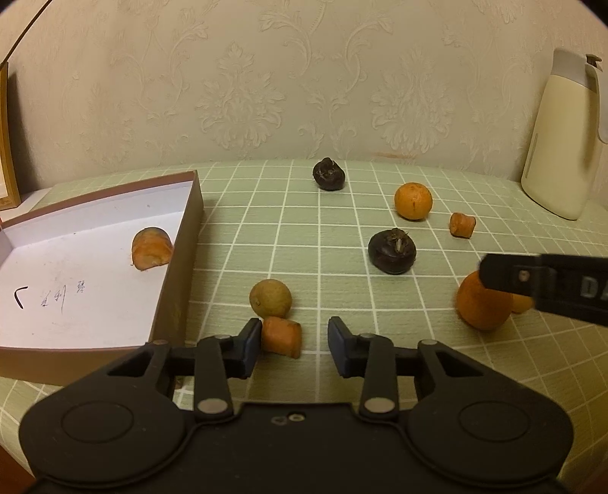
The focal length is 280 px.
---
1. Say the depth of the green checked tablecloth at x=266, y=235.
About 10.1 inches.
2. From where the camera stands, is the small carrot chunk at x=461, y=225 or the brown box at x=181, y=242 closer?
The brown box.
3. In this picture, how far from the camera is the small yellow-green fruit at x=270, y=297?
About 6.6 inches.
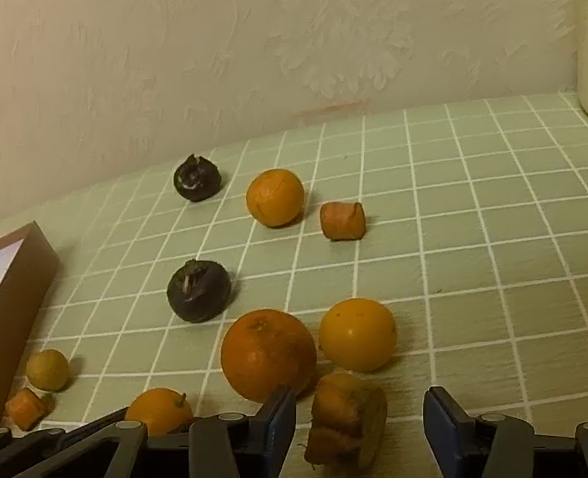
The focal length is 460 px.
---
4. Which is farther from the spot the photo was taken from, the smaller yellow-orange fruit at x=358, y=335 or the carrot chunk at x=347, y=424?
The smaller yellow-orange fruit.
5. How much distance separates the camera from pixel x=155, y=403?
About 7.4 inches.
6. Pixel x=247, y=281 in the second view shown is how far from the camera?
About 11.1 inches.
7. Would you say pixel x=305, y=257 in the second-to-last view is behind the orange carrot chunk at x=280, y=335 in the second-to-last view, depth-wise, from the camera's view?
Yes.
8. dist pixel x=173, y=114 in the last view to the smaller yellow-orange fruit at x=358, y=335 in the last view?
About 14.8 inches.
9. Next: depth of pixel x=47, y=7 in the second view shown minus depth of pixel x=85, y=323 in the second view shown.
About 4.4 inches.
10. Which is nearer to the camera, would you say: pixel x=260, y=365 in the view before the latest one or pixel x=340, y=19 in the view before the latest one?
Pixel x=260, y=365 in the view before the latest one.
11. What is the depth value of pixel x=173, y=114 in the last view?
About 19.0 inches.
